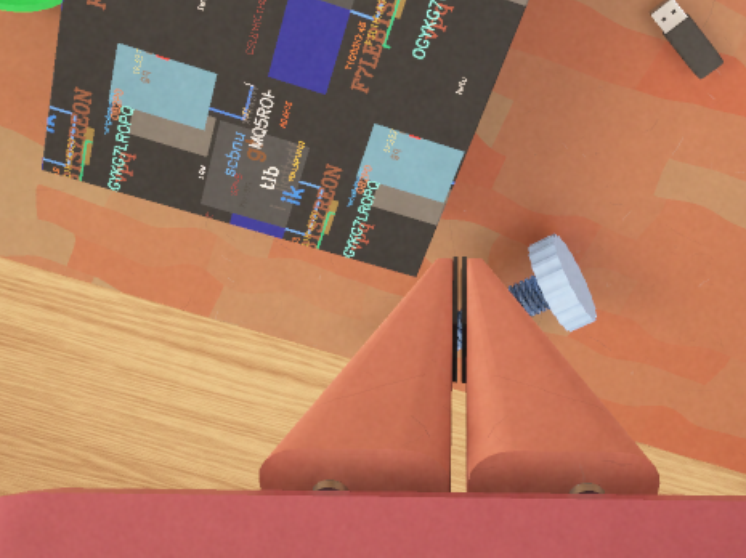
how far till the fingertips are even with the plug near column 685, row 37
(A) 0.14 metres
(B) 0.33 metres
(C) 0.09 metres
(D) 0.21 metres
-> (D) 0.21 metres
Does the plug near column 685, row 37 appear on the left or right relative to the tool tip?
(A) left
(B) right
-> (B) right
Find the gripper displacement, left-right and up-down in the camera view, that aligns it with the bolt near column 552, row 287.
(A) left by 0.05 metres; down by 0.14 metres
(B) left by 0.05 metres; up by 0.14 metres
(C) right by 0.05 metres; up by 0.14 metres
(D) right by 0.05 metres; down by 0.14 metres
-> (D) right by 0.05 metres; down by 0.14 metres
